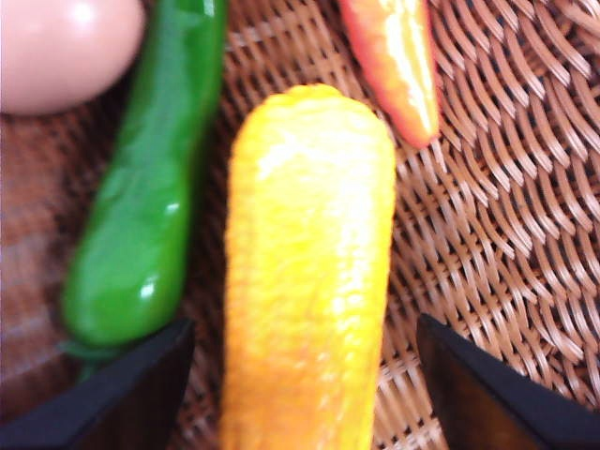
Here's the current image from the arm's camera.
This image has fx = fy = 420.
Q1. how far the pinkish egg from gripper fingers
In cm, please. Digits only.
A1. 11.0

Q2. Is the green pepper to your left, gripper-wise?
A2. yes

Q3. lateral offset of the wicker basket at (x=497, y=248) from the end effector's fingertips. In cm, please. Digits only. Use signs: + is left.
A3. -6.8

Q4. How far ahead, along the approach direction, is the wicker basket from the gripper fingers (cm)? Digits only.
A4. 3.7

Q5. Up or down from the gripper's aim in the wrist cam: how far to the wicker basket (cm)? Digits only. Positive means down.
A5. -0.9

